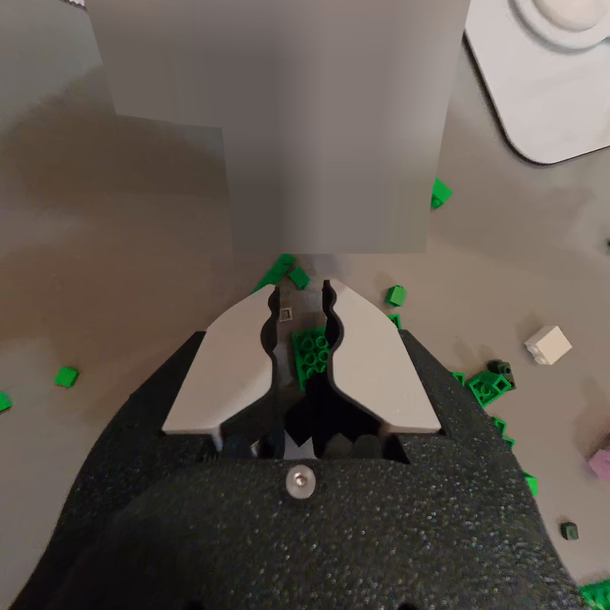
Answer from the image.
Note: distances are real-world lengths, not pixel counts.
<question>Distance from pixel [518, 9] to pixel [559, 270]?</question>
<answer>18.8 centimetres</answer>
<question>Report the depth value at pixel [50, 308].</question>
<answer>13.4 centimetres</answer>
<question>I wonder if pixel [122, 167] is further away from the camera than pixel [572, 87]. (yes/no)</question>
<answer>no</answer>
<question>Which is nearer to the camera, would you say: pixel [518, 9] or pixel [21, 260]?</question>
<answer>pixel [21, 260]</answer>
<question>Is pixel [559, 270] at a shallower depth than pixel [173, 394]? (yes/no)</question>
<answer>no</answer>
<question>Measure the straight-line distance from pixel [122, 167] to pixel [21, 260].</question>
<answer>7.2 centimetres</answer>
